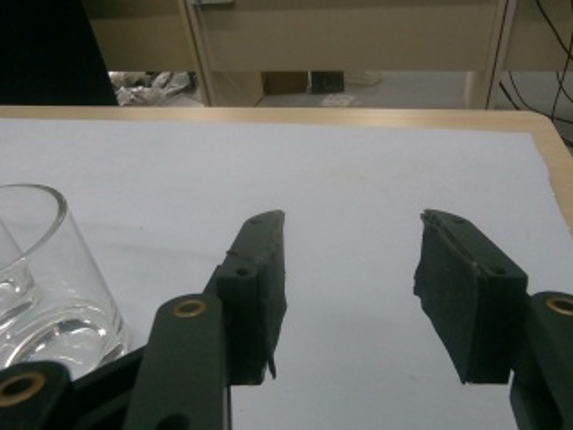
Input: Next: the point at (249, 43) or the point at (448, 169), which is closer to the camera? Reply in plain English.
Output: Between the point at (249, 43) and the point at (448, 169), the one more in the foreground is the point at (448, 169).
Input: The point at (346, 65) and the point at (507, 393): which one is nearer to the camera? Reply in plain English.
Output: Of the point at (346, 65) and the point at (507, 393), the lower depth value goes to the point at (507, 393).
Input: Tell me the distance from the viewpoint to the point at (13, 190). Reply in plain English.
Output: In this image, the depth of the point at (13, 190) is roughly 0.18 m.
Input: which one closer to camera, the point at (516, 92) or the point at (104, 103)? Reply in plain English.
Output: From the camera's viewpoint, the closer of the point at (516, 92) and the point at (104, 103) is the point at (104, 103).
Input: How long would a straight line from the point at (104, 103) to the point at (516, 92) be? Reply in plain English.
Output: The estimated distance from the point at (516, 92) to the point at (104, 103) is 1.96 m.
Input: Based on this photo, what's the distance between the point at (13, 190) and the point at (448, 169)? Reply in plain English.
Output: The Euclidean distance from the point at (13, 190) to the point at (448, 169) measures 0.28 m.
Input: How distant is the point at (249, 43) from the point at (507, 393)? Reply in plain English.
Output: Between the point at (507, 393) and the point at (249, 43), the distance is 1.68 m.
